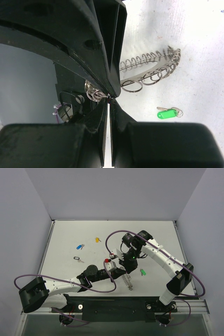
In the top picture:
(1) Please say if the green-headed key located at (x=167, y=114) is on the left or right of the tool.
Solution: right
(2) Would moving the gripper 5 centimeters in its pointing direction leave it still before the green-headed key located at (x=167, y=114)?
Solution: yep
